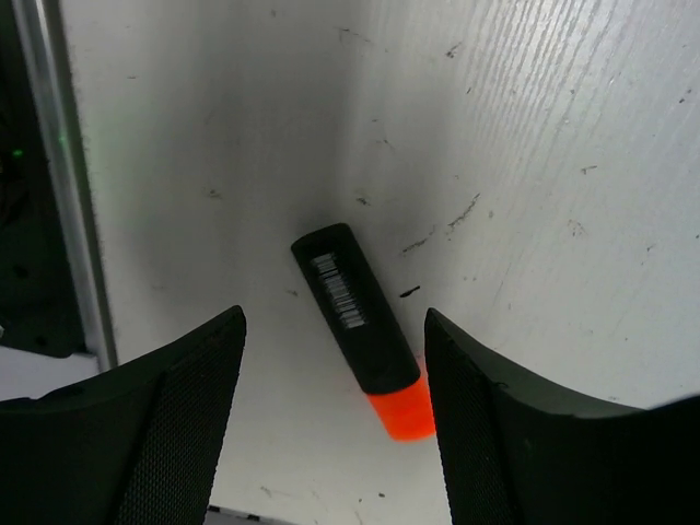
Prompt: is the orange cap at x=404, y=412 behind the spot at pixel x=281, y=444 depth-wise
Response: No

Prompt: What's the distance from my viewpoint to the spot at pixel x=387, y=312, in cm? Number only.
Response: 16.7

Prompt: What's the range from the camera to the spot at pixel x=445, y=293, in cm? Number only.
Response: 16.8

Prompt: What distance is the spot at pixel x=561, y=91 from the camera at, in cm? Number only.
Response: 12.6

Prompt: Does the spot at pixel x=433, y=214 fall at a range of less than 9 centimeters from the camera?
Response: No

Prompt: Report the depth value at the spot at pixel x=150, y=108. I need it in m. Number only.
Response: 0.146

